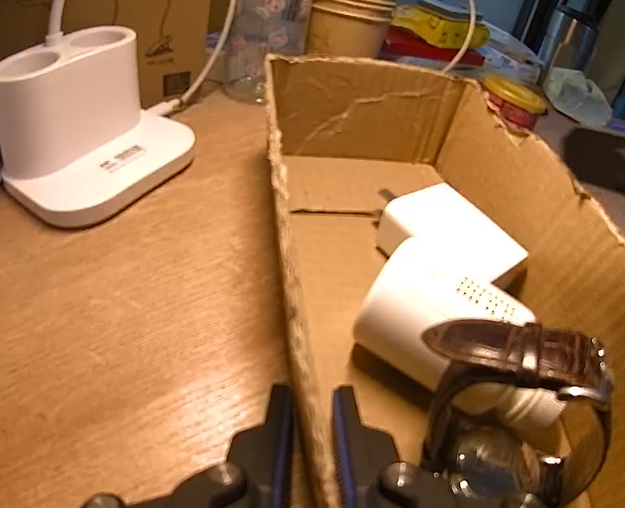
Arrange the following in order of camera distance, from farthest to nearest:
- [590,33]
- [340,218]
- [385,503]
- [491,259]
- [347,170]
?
1. [590,33]
2. [347,170]
3. [340,218]
4. [491,259]
5. [385,503]

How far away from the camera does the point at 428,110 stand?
0.754ft

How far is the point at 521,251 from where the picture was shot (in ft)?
0.54

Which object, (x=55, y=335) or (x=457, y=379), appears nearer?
(x=457, y=379)

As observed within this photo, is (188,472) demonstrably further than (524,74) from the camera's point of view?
No

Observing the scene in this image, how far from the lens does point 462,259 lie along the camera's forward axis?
15.4 centimetres

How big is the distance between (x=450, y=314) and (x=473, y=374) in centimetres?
2.9

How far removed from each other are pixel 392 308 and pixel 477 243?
0.07m

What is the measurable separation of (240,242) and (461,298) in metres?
0.10

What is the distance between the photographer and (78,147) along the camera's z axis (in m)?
0.19

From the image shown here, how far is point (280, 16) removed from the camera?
0.805ft

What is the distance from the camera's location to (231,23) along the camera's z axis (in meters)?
0.25

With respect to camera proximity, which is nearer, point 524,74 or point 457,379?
point 457,379

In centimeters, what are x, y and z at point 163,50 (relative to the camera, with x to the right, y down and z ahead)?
(-10.3, -14.7, 24.1)

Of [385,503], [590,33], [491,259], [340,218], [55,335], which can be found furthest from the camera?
[590,33]

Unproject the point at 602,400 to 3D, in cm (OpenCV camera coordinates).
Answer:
(6.9, 3.2, 7.0)

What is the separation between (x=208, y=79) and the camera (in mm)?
320

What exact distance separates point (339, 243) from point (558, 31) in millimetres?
638

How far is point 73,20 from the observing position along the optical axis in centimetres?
18.5

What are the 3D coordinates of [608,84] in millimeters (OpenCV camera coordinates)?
(886, -545, 872)

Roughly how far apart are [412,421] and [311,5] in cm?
29.5

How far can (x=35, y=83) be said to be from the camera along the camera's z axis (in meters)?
0.14

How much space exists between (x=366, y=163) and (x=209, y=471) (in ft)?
0.69
